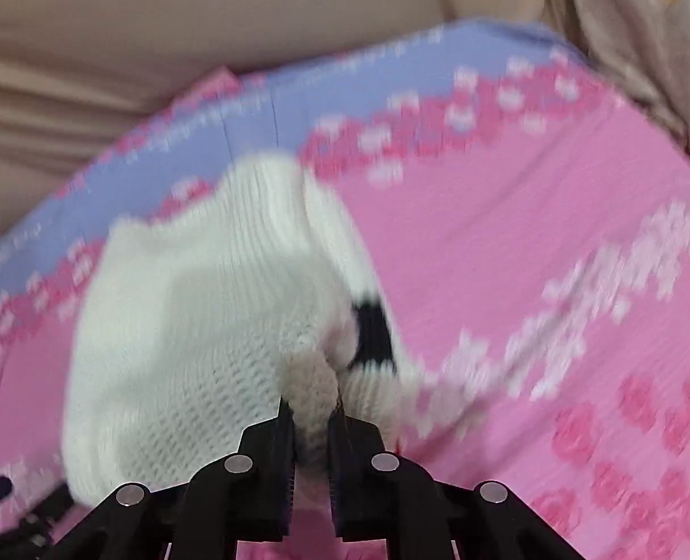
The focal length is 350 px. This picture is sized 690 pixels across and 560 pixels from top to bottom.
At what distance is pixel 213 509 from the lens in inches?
2.25

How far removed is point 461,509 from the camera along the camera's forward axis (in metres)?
0.065

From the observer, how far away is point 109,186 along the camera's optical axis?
0.431 m

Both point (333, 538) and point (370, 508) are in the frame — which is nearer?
point (370, 508)

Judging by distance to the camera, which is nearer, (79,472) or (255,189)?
(79,472)

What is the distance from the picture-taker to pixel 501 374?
0.644 ft

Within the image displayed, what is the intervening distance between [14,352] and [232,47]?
556 mm

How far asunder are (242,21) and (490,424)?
58.3cm

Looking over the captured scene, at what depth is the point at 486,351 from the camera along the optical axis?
20.8cm

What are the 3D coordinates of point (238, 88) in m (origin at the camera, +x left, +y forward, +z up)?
(0.171, 0.511, 0.327)

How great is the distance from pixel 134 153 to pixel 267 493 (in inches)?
21.67

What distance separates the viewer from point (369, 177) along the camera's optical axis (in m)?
0.326

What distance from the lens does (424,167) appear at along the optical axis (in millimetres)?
321

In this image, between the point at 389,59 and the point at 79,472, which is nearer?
the point at 79,472

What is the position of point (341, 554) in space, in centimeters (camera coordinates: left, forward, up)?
(-0.2, 15.2, -15.2)

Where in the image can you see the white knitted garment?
(194, 336)

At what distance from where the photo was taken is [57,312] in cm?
32.7

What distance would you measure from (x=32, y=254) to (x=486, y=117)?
0.700 metres
